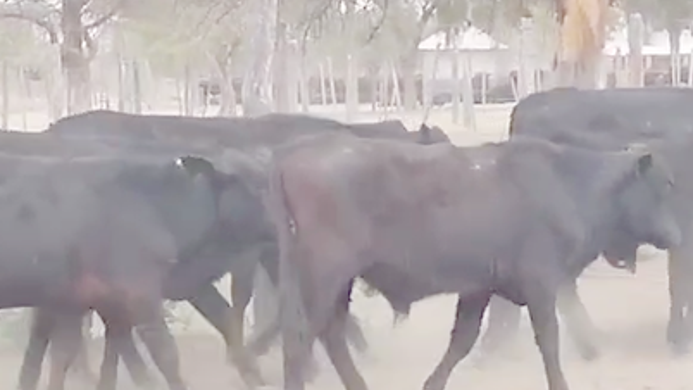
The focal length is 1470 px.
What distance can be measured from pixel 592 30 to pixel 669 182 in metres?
5.30

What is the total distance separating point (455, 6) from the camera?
2170cm

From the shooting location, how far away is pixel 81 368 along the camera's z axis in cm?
839

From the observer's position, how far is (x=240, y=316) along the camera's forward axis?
8413 millimetres

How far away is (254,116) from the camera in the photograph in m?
10.3

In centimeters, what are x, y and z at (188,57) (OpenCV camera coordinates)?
(-282, -246, 2631)

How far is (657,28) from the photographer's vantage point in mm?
27286

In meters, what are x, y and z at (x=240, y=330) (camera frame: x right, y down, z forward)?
(-0.60, 0.76, 8.31)

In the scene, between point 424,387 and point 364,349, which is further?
point 364,349

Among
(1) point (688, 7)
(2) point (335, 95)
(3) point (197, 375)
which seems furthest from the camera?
(2) point (335, 95)

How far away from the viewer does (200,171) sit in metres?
7.61

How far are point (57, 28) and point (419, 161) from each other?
12156mm

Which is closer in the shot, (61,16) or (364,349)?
(364,349)

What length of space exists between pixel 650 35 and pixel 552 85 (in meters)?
19.7

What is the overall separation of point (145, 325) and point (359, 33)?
703 inches

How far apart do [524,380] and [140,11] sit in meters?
11.0

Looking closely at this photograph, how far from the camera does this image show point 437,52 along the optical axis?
33691 millimetres

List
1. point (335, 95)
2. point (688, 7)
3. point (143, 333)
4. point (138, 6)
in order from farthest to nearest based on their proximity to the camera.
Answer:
point (335, 95)
point (688, 7)
point (138, 6)
point (143, 333)

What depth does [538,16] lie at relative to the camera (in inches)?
956

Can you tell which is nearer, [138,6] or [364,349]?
[364,349]

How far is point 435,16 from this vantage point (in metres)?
25.3

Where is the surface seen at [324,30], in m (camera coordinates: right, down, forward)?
(-0.25, -1.91, 17.03)

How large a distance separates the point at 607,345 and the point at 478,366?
100cm
